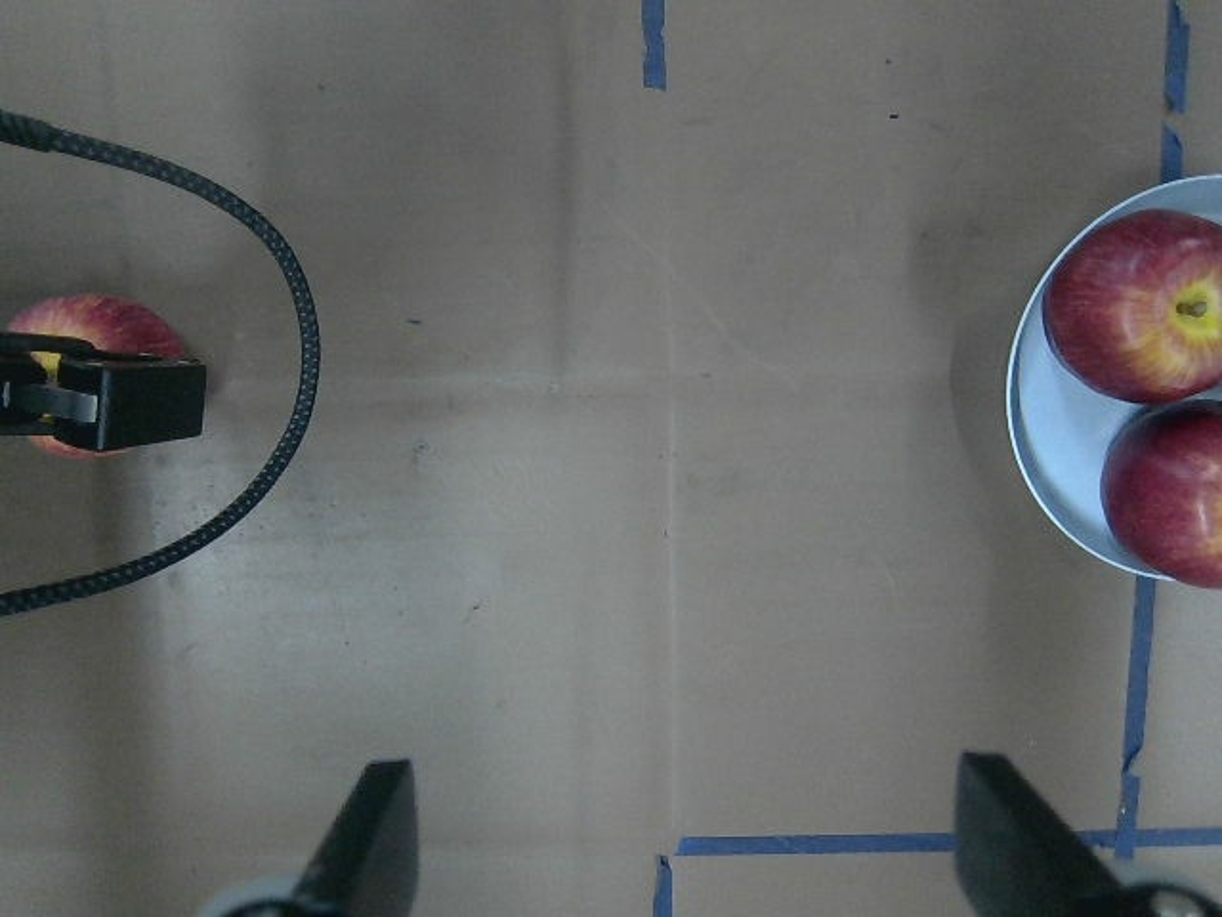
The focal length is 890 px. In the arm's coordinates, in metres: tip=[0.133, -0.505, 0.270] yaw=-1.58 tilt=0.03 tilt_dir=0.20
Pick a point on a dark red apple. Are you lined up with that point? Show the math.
Dark red apple: pixel (1135, 295)
Going straight down, the gripper lands at: (647, 537)
Gap right in the image ≈ 0.188 m
Gap up in the image ≈ 0.104 m
Image right, in the arm's axes = (cos(yaw), sin(yaw)) = (cos(-1.58), sin(-1.58)) = (-0.009, -1.000)
Image up, in the arm's axes = (-sin(yaw), cos(yaw)) = (1.000, -0.009)
Move = gap right · image right + gap up · image up = 0.188 · (-0.009, -1.000) + 0.104 · (1.000, -0.009) = (0.102, -0.189) m
New position = tip + move = (0.133, -0.505) + (0.102, -0.189) = (0.235, -0.694) m
Length of the move = √(0.102² + (-0.189)²) = 0.215 m
Lined up (within 0.02 m)? 0.215 ≥ 0.02, so no
